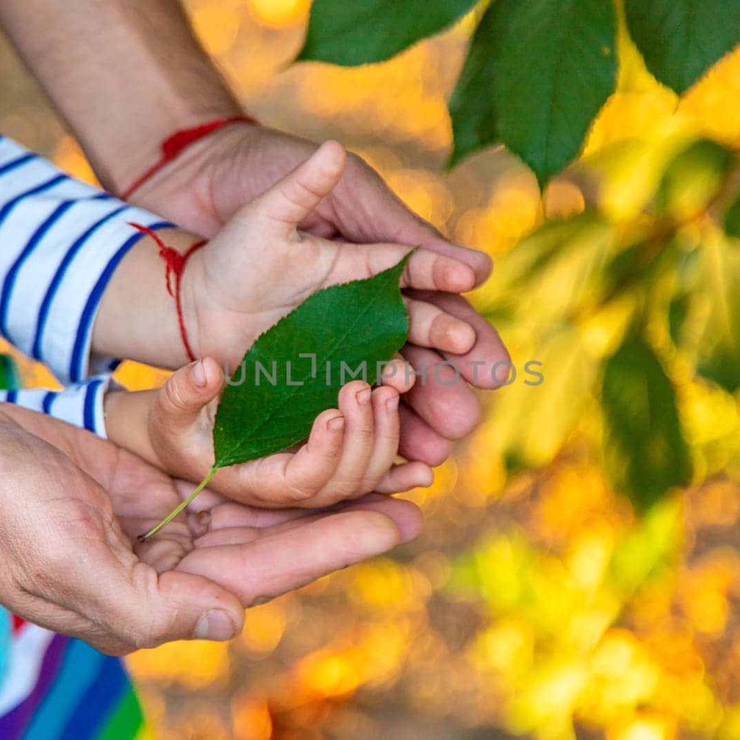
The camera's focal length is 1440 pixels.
The estimated length of the green leaf @ column 306, row 370 is 130 mm.
Between the green leaf @ column 306, row 370 and the blurred green leaf @ column 641, row 424, the one more in the foreground is the green leaf.
